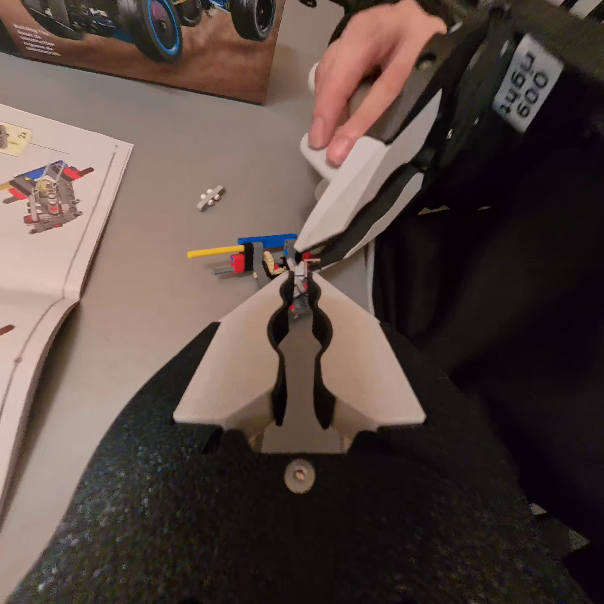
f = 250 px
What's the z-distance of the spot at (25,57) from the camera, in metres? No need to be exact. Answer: Approximately 0.20 m
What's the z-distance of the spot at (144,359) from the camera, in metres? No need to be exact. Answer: Approximately 0.17 m
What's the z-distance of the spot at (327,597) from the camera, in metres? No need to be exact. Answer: Approximately 0.04 m
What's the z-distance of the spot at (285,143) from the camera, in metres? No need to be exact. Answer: Approximately 0.27 m
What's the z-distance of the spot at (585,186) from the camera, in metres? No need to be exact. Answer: Approximately 0.18 m
